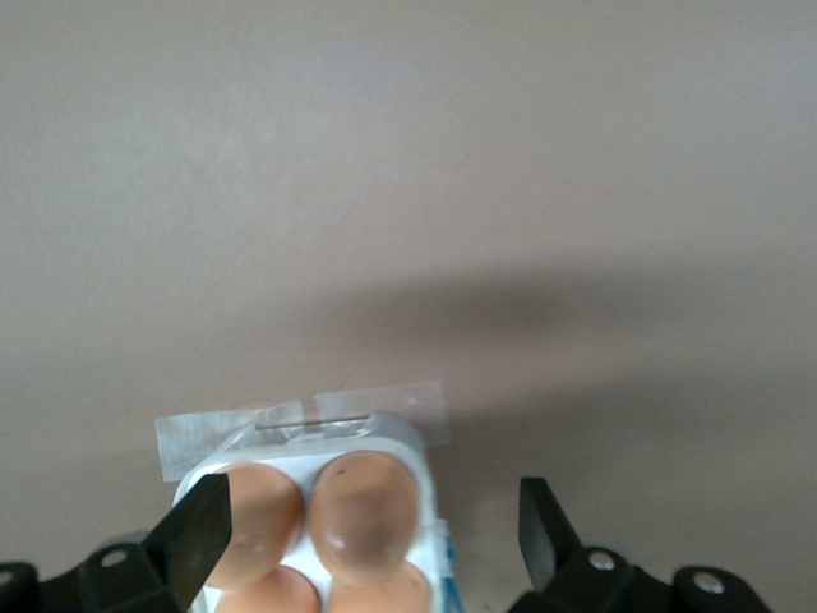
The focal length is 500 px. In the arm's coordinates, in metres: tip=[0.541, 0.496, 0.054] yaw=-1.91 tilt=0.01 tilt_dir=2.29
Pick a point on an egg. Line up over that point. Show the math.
Egg: at (364, 507)
Going straight down, the gripper lands at: (382, 461)
Error right in the image ≈ -0.007 m
Error up in the image ≈ -0.011 m
Image right, in the arm's axes = (cos(yaw), sin(yaw)) = (cos(-1.91), sin(-1.91)) = (-0.333, -0.943)
Image up, in the arm's axes = (-sin(yaw), cos(yaw)) = (0.943, -0.333)
Move = error right · image right + error up · image up = -0.007 · (-0.333, -0.943) + (-0.011) · (0.943, -0.333) = (-0.008, 0.010) m
Goal = tip + move = (0.541, 0.496) + (-0.008, 0.010) = (0.533, 0.506) m
Distance to move = √((-0.008)² + 0.010²) = 0.013 m
Lined up already (within 0.02 m)? 0.013 < 0.02, so yes
